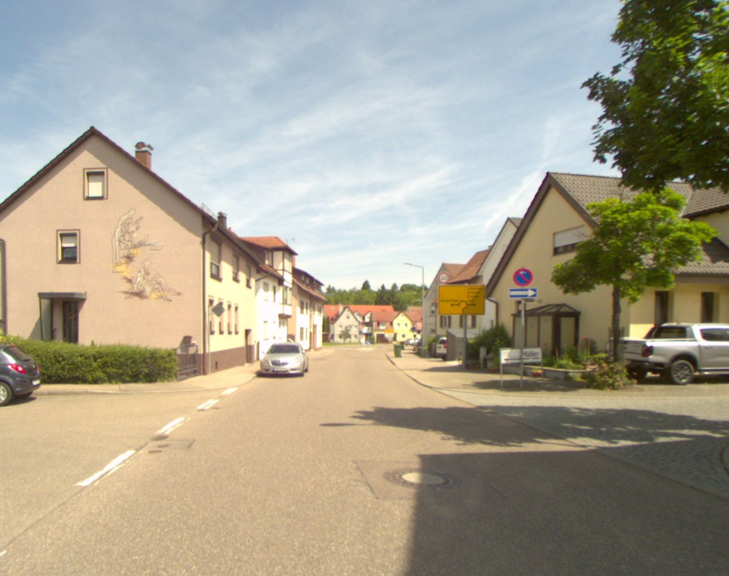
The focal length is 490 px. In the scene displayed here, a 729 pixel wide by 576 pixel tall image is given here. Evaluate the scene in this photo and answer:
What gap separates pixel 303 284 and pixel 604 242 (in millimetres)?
33499

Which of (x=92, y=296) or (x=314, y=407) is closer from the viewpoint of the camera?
(x=314, y=407)

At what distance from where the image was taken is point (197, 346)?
17849mm

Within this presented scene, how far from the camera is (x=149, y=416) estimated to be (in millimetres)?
9684

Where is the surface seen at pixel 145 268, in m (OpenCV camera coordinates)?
(-8.58, -0.78, 17.93)

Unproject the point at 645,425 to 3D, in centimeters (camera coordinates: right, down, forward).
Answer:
(485, 250, 939)

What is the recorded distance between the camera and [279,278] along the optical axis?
37968 millimetres

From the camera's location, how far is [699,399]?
13072mm

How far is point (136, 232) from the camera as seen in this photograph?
59.2ft

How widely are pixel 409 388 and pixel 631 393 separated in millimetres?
5792

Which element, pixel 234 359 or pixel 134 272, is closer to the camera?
pixel 134 272

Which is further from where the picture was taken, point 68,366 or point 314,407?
point 68,366

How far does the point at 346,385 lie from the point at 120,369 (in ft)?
23.2

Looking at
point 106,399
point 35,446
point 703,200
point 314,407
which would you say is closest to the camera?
point 35,446

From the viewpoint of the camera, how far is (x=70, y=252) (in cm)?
1808

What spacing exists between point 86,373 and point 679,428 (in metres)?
14.3

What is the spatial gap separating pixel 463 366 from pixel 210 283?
12.7 meters

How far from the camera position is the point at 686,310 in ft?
64.5

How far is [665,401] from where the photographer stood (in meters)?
12.6

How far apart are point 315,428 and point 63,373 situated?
9.65 m

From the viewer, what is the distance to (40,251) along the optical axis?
17666mm

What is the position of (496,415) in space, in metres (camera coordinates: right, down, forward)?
(2.67, 2.72, 10.66)

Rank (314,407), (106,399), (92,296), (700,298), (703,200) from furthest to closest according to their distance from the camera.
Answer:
(703,200) > (700,298) > (92,296) > (106,399) > (314,407)
